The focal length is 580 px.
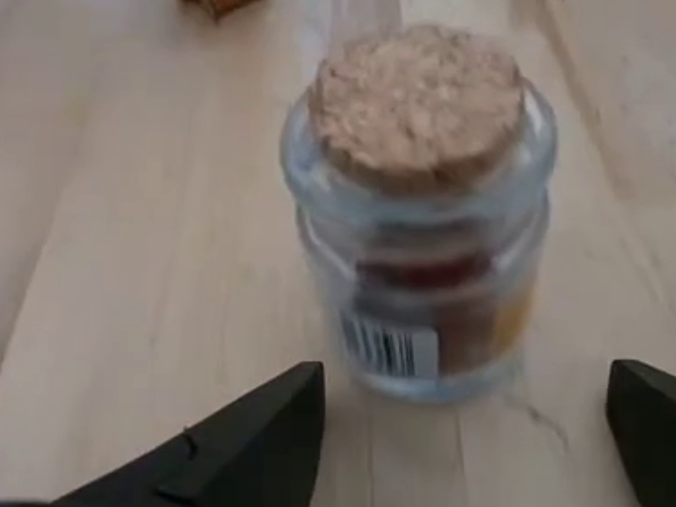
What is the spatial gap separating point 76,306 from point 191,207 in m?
0.03

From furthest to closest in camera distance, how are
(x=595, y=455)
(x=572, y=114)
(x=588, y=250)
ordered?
(x=572, y=114)
(x=588, y=250)
(x=595, y=455)

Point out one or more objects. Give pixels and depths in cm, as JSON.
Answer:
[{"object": "cork-topped saffron jar", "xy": [419, 209], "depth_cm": 6.9}]

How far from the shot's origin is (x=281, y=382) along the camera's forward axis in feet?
0.31

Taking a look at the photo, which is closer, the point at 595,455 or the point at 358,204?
the point at 358,204

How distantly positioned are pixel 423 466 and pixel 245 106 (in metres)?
0.11

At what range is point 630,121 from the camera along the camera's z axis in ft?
0.45

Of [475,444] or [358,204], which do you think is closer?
[358,204]

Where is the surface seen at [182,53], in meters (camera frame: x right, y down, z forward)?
(-0.046, -0.060, 0.183)

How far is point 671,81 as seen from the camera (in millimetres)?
142

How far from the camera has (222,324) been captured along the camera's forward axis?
0.404 feet

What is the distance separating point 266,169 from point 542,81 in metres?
0.07

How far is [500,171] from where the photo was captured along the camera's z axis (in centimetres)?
6.9

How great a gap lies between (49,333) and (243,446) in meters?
0.08

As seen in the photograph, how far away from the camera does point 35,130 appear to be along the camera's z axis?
17.2cm

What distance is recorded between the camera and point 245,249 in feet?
0.44

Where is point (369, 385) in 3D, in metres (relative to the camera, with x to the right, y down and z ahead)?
(0.006, 0.025, 0.108)

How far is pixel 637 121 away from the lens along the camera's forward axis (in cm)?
13.5
